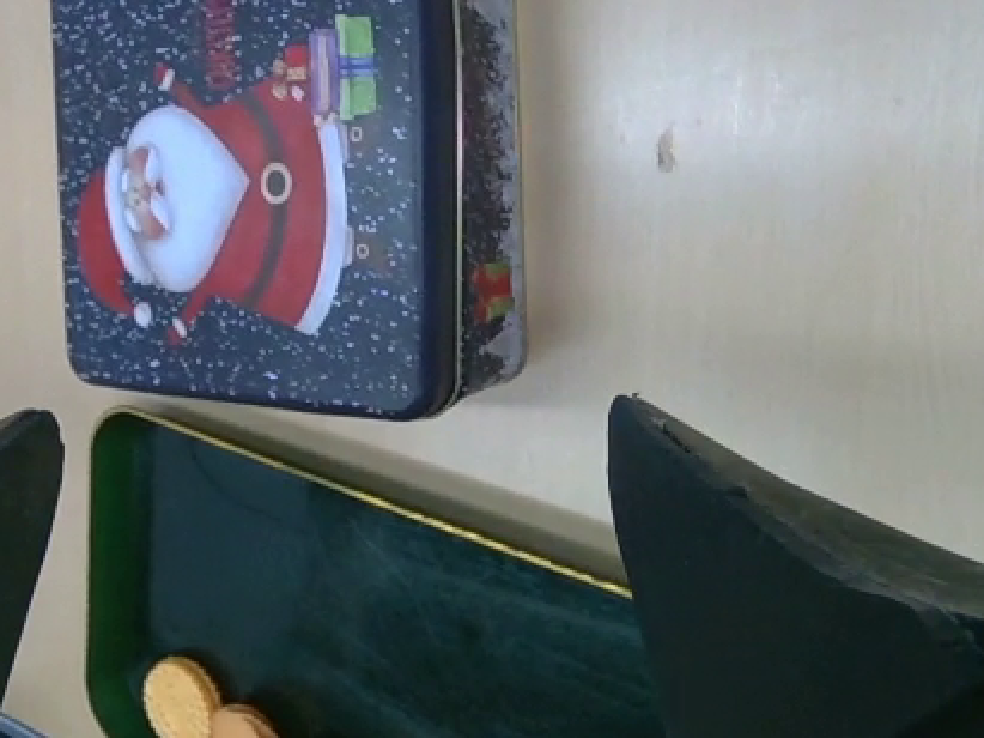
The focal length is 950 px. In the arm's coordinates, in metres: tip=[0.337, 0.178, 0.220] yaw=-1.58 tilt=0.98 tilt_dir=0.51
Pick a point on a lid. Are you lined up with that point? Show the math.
Lid: at (254, 51)
Where the gripper would land, going straight down: (707, 328)
Error right in the image ≈ -0.122 m
Error up in the image ≈ 0.091 m
Image right, in the arm's axes = (cos(yaw), sin(yaw)) = (cos(-1.58), sin(-1.58)) = (-0.009, -1.000)
Image up, in the arm's axes = (-sin(yaw), cos(yaw)) = (1.000, -0.009)
Move = error right · image right + error up · image up = -0.122 · (-0.009, -1.000) + 0.091 · (1.000, -0.009) = (0.092, 0.121) m
Target = tip + move = (0.337, 0.178) + (0.092, 0.121) = (0.429, 0.299) m
Length of the move = √(0.092² + 0.121²) = 0.152 m
Lined up (within 0.02 m)? 0.152 ≥ 0.02, so no
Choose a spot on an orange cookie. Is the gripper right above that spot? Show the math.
Orange cookie: at (180, 698)
Where the gripper would land, going straight down: (707, 328)
Error right in the image ≈ -0.239 m
Error up in the image ≈ -0.185 m
Image right, in the arm's axes = (cos(yaw), sin(yaw)) = (cos(-1.58), sin(-1.58)) = (-0.009, -1.000)
Image up, in the arm's axes = (-sin(yaw), cos(yaw)) = (1.000, -0.009)
Move = error right · image right + error up · image up = -0.239 · (-0.009, -1.000) + (-0.185) · (1.000, -0.009) = (-0.183, 0.241) m
Target = tip + move = (0.337, 0.178) + (-0.183, 0.241) = (0.154, 0.419) m
Length of the move = √((-0.183)² + 0.241²) = 0.303 m
Lined up (within 0.02 m)? 0.303 ≥ 0.02, so no
